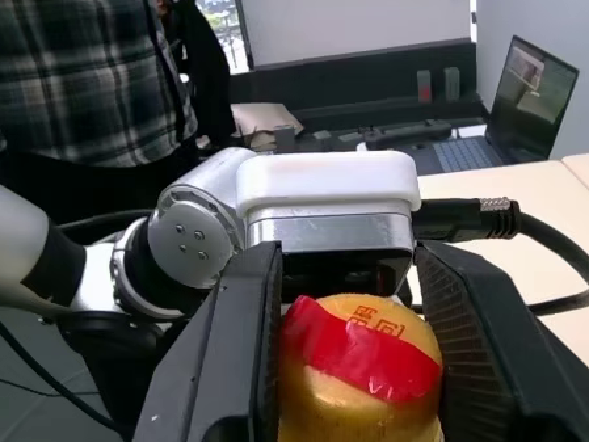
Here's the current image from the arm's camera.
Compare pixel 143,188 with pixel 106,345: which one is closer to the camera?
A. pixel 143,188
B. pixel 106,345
B. pixel 106,345
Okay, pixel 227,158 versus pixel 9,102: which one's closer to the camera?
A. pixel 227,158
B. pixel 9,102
A. pixel 227,158
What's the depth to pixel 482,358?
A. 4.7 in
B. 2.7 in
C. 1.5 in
B. 2.7 in
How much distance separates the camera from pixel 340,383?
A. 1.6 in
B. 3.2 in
B. 3.2 in
